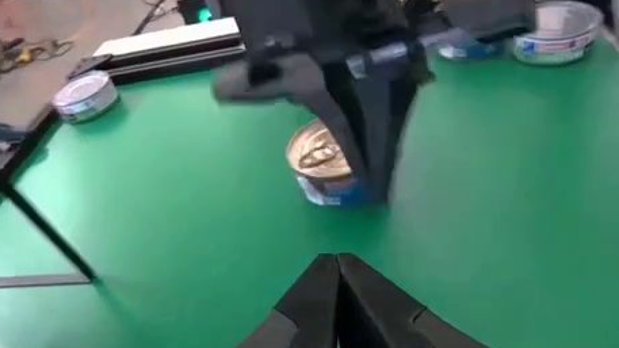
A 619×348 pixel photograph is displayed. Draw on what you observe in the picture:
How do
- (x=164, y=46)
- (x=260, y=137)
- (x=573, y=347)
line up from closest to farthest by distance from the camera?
1. (x=573, y=347)
2. (x=260, y=137)
3. (x=164, y=46)

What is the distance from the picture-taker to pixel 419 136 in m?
0.439

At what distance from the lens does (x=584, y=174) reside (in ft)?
1.186

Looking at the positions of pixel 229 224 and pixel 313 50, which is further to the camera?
pixel 229 224

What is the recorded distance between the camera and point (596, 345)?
0.261m

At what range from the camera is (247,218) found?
404 millimetres

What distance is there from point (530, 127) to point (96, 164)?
477mm

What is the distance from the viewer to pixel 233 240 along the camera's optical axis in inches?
15.22

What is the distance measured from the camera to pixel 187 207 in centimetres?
43.2

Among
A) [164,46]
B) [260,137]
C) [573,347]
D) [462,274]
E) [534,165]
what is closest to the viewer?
[573,347]

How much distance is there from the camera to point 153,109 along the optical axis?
23.39 inches

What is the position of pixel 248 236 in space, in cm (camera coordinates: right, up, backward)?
(-5.4, -5.6, -38.7)

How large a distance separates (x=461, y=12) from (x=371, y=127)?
0.072 meters

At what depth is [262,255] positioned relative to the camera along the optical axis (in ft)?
1.207

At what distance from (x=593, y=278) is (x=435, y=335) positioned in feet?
0.954

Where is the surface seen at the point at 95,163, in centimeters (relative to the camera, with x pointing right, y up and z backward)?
(-26.1, 1.3, -52.7)

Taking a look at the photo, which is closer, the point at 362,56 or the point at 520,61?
the point at 362,56

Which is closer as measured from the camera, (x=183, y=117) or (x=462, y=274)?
(x=462, y=274)

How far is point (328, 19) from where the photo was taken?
0.217 m

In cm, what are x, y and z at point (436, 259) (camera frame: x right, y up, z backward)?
(9.6, -6.5, -33.0)

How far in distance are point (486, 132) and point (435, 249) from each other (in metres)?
0.150

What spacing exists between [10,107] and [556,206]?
338.6 cm

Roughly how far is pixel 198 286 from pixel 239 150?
0.572ft
